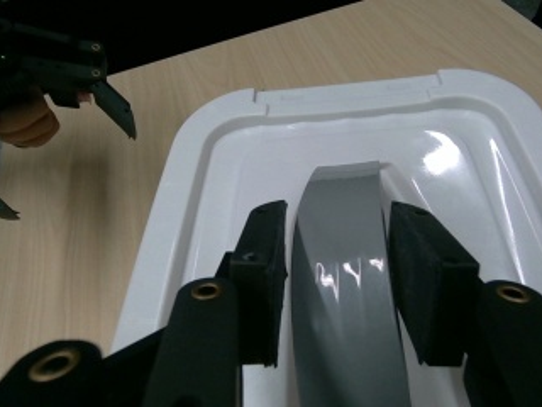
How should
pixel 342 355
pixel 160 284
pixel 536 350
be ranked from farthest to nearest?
pixel 160 284, pixel 342 355, pixel 536 350

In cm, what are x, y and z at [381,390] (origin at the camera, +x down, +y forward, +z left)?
(3.5, 6.8, -2.1)

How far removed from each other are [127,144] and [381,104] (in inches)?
11.60

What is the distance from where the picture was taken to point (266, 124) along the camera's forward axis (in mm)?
183

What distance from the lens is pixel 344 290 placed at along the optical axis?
0.079 meters

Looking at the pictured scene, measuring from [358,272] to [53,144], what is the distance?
0.422m

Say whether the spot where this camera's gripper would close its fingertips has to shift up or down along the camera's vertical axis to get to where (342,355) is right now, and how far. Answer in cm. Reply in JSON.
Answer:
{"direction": "down", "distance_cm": 2.4}

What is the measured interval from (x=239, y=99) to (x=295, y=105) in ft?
0.094

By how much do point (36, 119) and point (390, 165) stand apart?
27.2cm

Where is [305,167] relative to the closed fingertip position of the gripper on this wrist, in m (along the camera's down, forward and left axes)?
(-0.023, 0.059, 0.002)

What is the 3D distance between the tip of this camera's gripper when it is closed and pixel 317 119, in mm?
83

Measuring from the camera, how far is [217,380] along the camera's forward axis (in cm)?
5.0

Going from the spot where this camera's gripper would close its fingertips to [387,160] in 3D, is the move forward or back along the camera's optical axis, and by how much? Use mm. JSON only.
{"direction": "forward", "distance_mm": 54}

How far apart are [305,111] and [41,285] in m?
0.264

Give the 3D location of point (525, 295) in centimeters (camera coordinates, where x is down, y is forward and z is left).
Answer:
(1.7, 6.3, -4.6)

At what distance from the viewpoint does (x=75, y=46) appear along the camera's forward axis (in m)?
0.275

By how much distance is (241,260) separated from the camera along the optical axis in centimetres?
7.3

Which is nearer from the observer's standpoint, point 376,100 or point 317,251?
point 317,251

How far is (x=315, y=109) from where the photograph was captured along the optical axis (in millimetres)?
179

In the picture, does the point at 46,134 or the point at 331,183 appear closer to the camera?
the point at 331,183

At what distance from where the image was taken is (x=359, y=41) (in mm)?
425

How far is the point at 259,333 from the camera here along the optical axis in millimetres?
75

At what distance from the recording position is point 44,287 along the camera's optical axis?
0.308 m

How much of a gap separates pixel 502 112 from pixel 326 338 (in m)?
0.141

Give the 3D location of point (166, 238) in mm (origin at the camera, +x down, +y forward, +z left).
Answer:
(13, 143, 39)

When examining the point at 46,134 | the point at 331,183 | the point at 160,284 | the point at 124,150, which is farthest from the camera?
the point at 124,150

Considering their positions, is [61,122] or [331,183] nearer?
[331,183]
